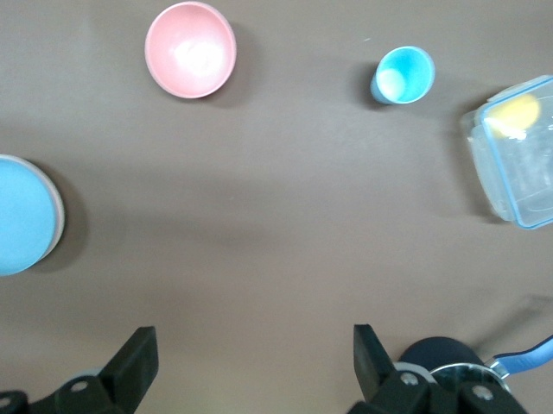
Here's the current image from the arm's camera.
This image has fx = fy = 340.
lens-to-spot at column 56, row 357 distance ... 64.8 centimeters
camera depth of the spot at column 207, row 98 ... 56.5 centimeters
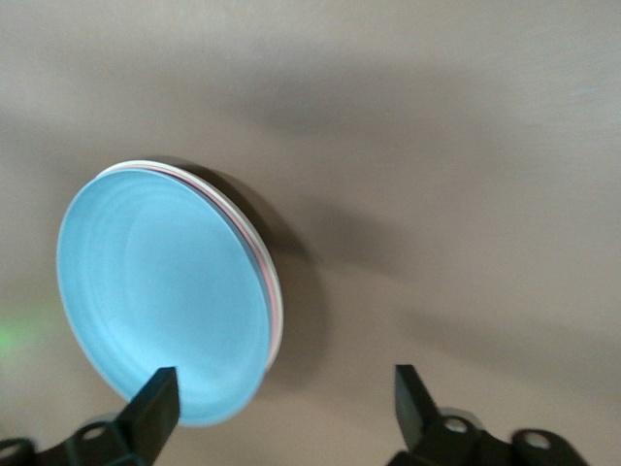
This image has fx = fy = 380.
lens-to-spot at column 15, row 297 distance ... 45.2 centimeters
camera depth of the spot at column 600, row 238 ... 19.1 centimeters
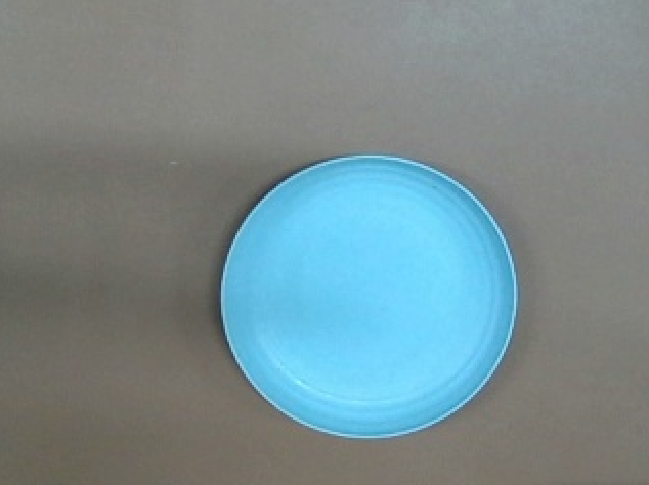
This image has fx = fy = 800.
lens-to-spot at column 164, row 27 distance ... 52.7 centimeters
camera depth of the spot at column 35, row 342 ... 57.3 centimeters
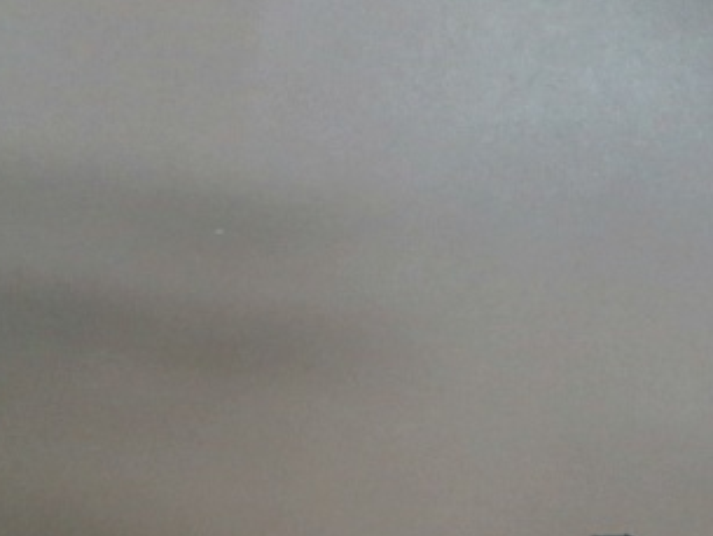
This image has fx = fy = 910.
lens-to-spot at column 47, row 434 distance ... 58.8 centimeters
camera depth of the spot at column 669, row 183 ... 54.8 centimeters
